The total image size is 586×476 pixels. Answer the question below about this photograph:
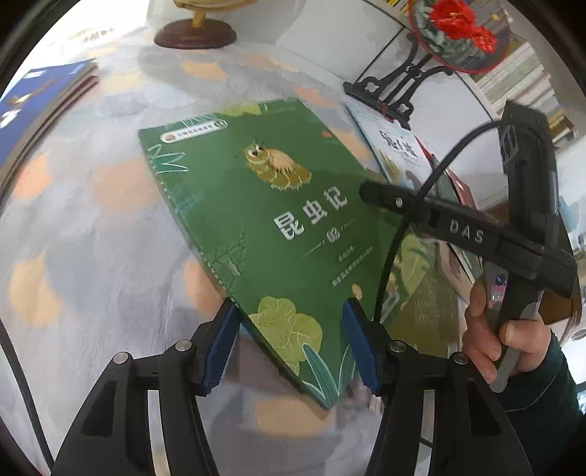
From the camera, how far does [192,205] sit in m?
0.118

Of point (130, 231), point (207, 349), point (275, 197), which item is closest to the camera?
point (207, 349)

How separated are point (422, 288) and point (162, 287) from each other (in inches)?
7.91

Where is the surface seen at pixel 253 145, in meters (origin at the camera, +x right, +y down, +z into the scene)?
(-0.027, -0.071, 0.153)

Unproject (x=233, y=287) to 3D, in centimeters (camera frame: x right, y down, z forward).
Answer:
(-2.9, 2.3, 10.9)

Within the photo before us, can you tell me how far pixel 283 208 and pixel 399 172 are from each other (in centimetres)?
16.9

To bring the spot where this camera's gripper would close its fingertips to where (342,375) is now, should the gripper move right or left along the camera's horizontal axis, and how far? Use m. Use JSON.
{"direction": "right", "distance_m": 0.030}

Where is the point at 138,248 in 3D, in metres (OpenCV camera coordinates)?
(-0.084, 0.003, 0.103)

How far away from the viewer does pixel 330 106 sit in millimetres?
246

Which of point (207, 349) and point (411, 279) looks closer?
point (207, 349)

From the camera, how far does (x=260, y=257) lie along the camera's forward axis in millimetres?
121

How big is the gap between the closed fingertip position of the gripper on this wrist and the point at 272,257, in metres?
0.029

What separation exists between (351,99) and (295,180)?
0.821 ft

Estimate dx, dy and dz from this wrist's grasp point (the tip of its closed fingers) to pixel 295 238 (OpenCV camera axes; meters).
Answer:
(0.003, -0.037, 0.003)

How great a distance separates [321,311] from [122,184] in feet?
0.474

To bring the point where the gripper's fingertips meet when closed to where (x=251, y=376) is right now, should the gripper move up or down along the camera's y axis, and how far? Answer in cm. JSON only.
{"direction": "down", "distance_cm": 3.8}

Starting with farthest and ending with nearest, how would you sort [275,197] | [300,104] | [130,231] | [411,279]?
[300,104], [411,279], [275,197], [130,231]

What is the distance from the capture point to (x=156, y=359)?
0.217ft

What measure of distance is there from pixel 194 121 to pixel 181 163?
48 millimetres

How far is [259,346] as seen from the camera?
0.113 meters

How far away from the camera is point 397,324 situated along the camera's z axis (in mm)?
149

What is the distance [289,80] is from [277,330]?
28.3 centimetres

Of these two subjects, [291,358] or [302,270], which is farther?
[302,270]

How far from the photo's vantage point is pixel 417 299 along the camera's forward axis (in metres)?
0.168

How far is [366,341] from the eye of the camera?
7.8 centimetres

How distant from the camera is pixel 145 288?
9.9 centimetres

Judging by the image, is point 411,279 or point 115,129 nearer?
point 115,129
